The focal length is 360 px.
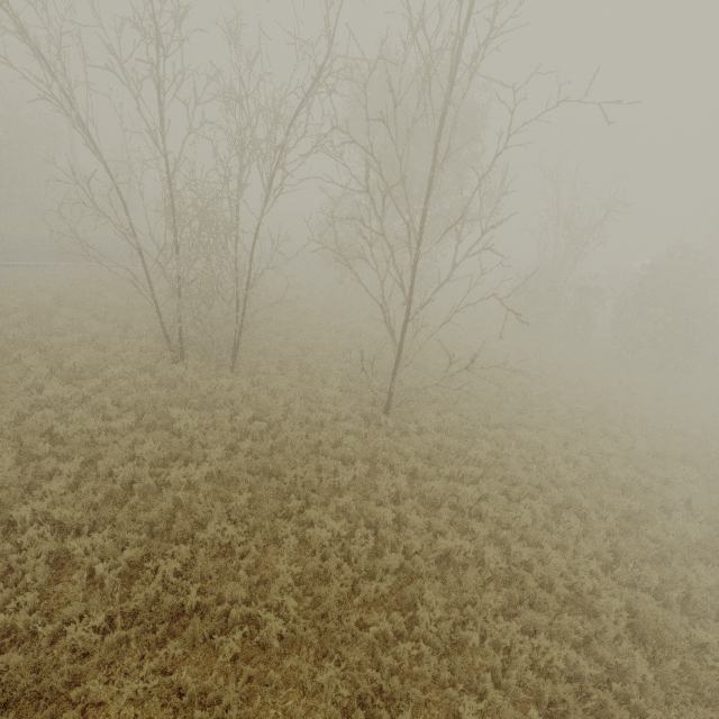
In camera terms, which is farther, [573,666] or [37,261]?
[37,261]

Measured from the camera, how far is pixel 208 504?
324 inches

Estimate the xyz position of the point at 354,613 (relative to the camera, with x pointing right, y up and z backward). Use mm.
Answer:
(-90, -4551, -6430)

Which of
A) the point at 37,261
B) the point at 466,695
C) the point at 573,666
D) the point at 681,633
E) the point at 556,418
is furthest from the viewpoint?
the point at 37,261

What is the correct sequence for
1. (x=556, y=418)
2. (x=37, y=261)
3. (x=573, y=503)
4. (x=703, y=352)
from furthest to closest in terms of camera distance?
(x=703, y=352), (x=37, y=261), (x=556, y=418), (x=573, y=503)

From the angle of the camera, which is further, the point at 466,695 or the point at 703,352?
the point at 703,352

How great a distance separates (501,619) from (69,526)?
849 cm

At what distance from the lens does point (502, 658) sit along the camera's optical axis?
6551mm

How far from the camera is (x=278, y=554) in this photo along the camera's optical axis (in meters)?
7.50

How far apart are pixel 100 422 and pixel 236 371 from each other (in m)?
4.63

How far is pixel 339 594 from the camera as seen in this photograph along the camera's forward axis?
6367mm

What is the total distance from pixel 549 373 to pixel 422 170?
41.1 feet

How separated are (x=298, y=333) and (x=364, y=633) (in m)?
12.3

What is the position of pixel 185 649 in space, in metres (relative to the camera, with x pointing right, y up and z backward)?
(-2.80, -4.68, -5.80)

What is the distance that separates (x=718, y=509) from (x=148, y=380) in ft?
61.1

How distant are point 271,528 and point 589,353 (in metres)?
22.4

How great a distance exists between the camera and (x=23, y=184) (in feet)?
83.9

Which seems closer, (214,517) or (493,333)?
(214,517)

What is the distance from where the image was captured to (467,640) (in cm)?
655

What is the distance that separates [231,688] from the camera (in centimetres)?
549

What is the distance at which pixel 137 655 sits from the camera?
221 inches

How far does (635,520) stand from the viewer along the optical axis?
10250 millimetres

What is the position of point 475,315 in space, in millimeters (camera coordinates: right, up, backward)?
(8040, 3069, -24859)
